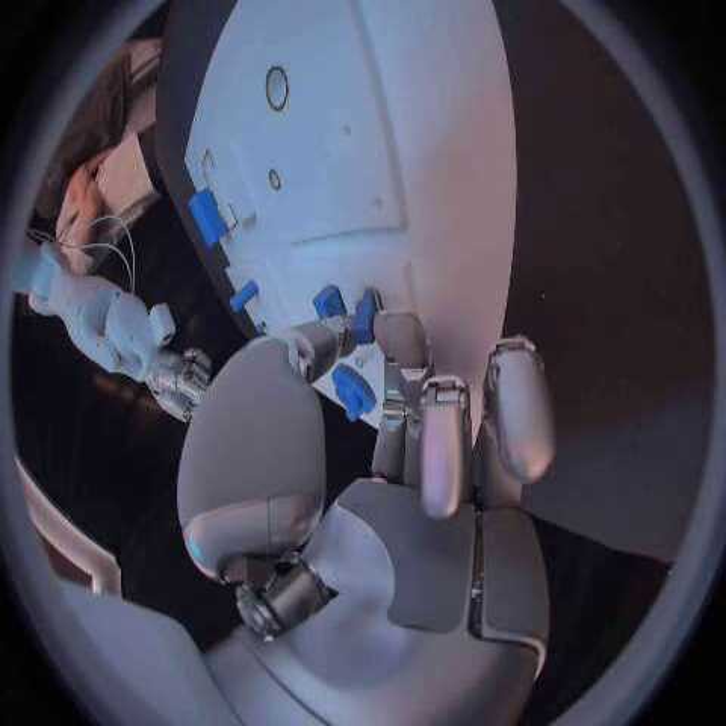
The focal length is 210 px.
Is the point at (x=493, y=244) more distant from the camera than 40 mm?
yes
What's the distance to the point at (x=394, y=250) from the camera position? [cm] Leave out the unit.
10.2
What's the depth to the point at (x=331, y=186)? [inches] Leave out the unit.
3.6
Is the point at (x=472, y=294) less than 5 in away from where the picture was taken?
yes
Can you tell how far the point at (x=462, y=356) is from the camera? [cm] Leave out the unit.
11.4
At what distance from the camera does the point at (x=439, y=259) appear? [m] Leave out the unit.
0.090
